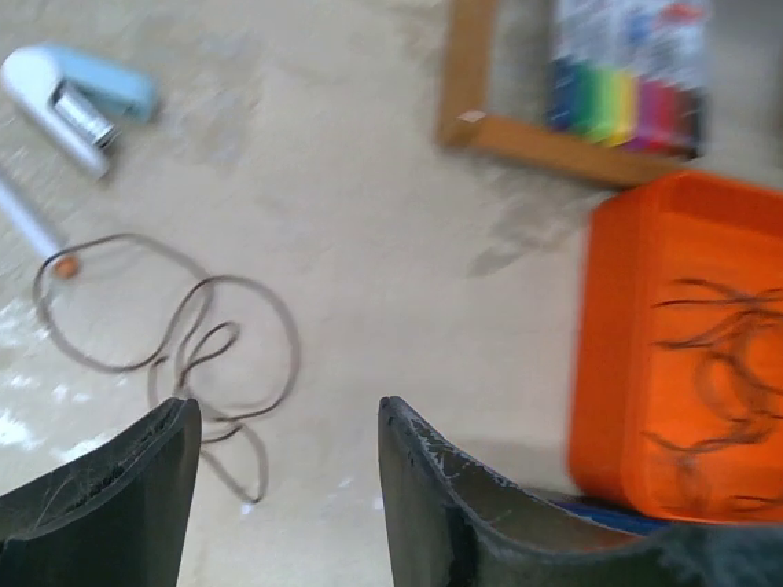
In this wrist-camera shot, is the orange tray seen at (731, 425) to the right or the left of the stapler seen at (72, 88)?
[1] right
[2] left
1
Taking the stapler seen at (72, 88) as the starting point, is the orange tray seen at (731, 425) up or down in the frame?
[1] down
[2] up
1
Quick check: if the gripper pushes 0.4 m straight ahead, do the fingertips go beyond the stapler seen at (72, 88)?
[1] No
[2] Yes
2
